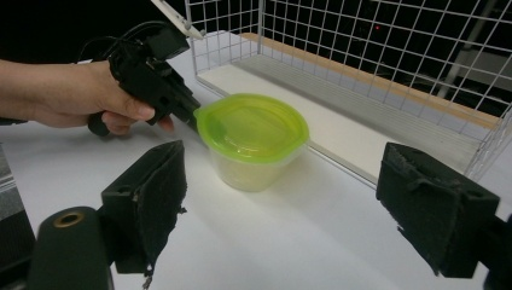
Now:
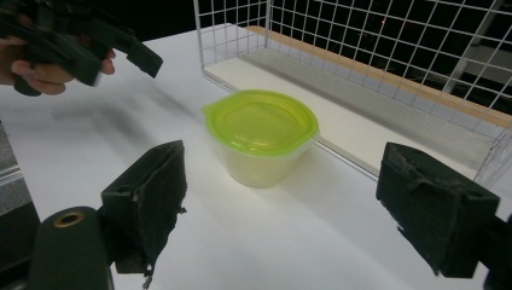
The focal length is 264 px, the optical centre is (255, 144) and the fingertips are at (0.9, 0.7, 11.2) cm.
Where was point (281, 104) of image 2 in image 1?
[273, 109]
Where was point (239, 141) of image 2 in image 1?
[230, 146]
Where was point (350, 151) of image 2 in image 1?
[341, 155]
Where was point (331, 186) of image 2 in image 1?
[322, 190]
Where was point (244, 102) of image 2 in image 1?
[235, 106]
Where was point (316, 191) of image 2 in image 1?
[308, 195]
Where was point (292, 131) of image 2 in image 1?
[284, 135]
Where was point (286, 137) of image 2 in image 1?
[278, 142]
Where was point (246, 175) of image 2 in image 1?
[237, 179]
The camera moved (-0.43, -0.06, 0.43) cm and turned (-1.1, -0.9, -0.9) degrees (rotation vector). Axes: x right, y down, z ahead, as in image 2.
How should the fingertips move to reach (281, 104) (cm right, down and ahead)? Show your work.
Match in image 1: (273, 109)
Lens distortion: small
Without the rotation = (273, 109) rotated by (1.1, 0.9, 0.9) degrees = (278, 104)
Disparity in x = 278 - 281 = -3 px, too small to triangulate
Depth by eye ≈ 28.2 cm
Right of the camera = (x - centre x) × depth / focal length = (281 - 255) × 28.2 / 264 = 2.8 cm
Down from the camera = (y - centre y) × depth / focal length = (104 - 144) × 28.2 / 264 = -4.3 cm
Offset = (right, down, depth) - fingertips = (2.8, -4.3, 28.2) - (0.9, 0.7, 11.2) = (1.9, -5.0, 17.0) cm
Between the fingers? no
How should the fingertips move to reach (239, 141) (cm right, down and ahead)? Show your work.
Match in image 1: (230, 146)
Lens distortion: small
Without the rotation = (230, 146) rotated by (1.1, 0.9, 0.9) degrees = (234, 141)
Disparity in x = 234 - 239 = -5 px, too small to triangulate
Depth by eye ≈ 23.2 cm
Right of the camera = (x - centre x) × depth / focal length = (239 - 255) × 23.2 / 264 = -1.4 cm
Down from the camera = (y - centre y) × depth / focal length = (141 - 144) × 23.2 / 264 = -0.3 cm
Offset = (right, down, depth) - fingertips = (-1.4, -0.3, 23.2) - (0.9, 0.7, 11.2) = (-2.3, -1.0, 12.0) cm
Between the fingers? no
